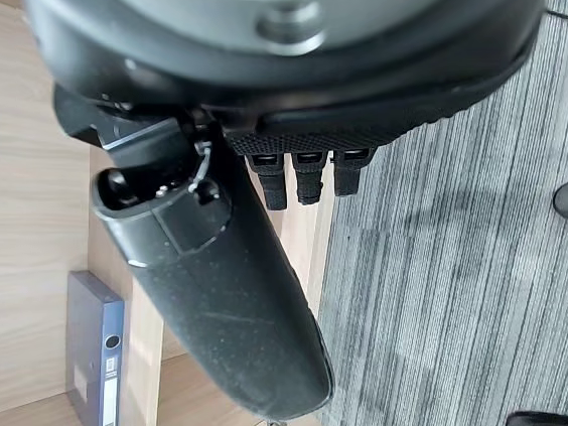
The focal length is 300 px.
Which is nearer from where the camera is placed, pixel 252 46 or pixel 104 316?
pixel 252 46

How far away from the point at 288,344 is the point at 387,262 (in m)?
0.65

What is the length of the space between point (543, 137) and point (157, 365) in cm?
70.5

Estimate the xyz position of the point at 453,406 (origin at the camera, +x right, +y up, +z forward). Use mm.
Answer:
(331, -378, 584)

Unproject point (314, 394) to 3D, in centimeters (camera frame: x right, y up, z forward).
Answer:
(0.9, -5.0, 8.1)

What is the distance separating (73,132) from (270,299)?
0.186 feet

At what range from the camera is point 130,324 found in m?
0.48

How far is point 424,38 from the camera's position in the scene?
45 mm

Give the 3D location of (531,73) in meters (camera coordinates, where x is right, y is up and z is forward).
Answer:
(0.402, 0.227, 0.521)

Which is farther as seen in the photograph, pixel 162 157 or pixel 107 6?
pixel 162 157

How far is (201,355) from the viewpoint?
6.8 cm

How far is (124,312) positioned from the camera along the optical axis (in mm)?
495

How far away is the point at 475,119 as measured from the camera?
1.876ft

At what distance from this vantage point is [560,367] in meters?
0.48

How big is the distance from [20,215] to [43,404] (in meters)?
0.39

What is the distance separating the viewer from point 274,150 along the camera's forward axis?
8.2 centimetres

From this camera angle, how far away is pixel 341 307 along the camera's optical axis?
0.75m

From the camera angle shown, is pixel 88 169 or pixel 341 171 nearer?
pixel 341 171

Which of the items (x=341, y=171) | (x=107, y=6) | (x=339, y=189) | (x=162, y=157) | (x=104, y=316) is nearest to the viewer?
(x=107, y=6)

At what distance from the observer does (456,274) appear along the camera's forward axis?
0.59 m

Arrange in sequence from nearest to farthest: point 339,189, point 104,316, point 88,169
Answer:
1. point 339,189
2. point 104,316
3. point 88,169

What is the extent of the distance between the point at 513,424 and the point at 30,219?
3.075ft

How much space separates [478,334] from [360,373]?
27.9cm
